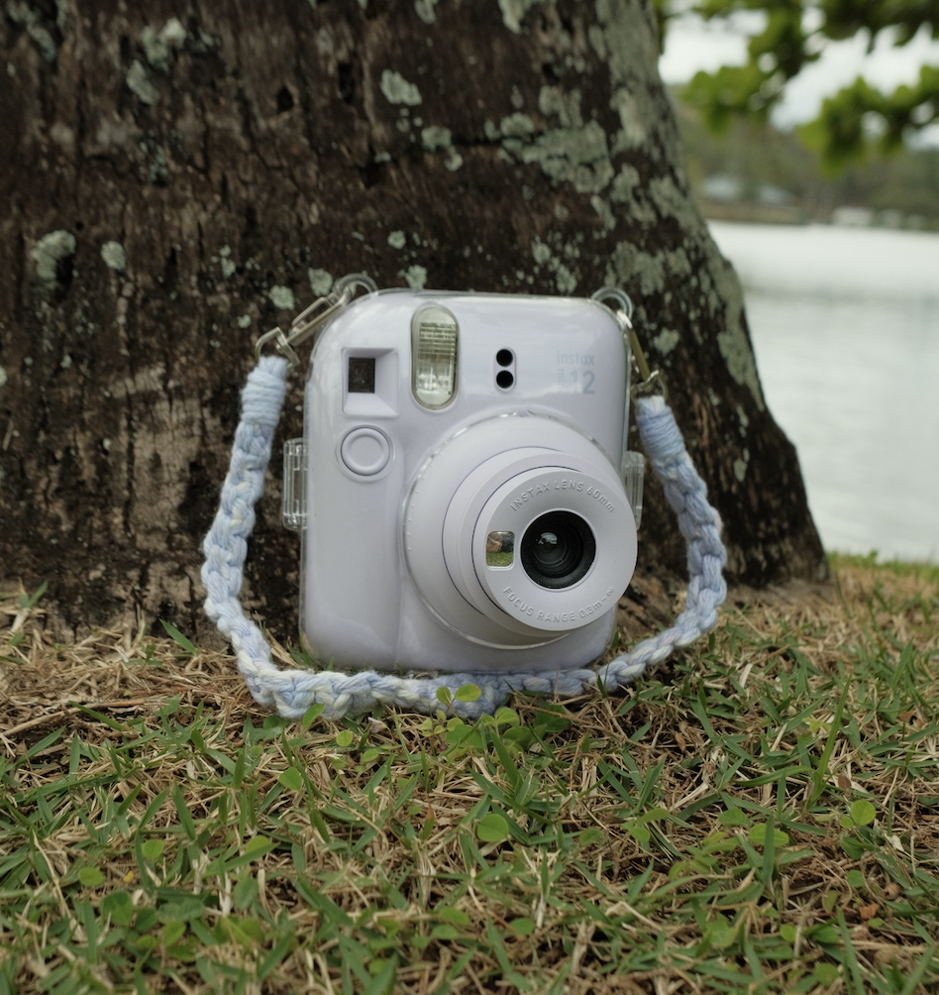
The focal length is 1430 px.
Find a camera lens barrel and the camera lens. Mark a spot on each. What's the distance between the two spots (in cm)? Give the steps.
Camera lens barrel: pixel (518, 531), depth ≈ 41.5 cm
Camera lens: pixel (558, 549), depth ≈ 44.1 cm
Gap across the image ≈ 1.5 cm
Depth gap = 44.1 - 41.5 = 2.6 cm
Distance = sqrt(gap across the image^2 + depth gap^2) = sqrt(1.5^2 + 2.6^2) = 3.0 cm
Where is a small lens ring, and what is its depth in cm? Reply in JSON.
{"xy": [564, 556], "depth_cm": 44.0}
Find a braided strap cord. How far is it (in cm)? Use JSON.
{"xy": [425, 691], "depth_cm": 45.4}
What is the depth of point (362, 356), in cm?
45.7
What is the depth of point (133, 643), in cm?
50.9
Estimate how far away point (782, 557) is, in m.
0.62
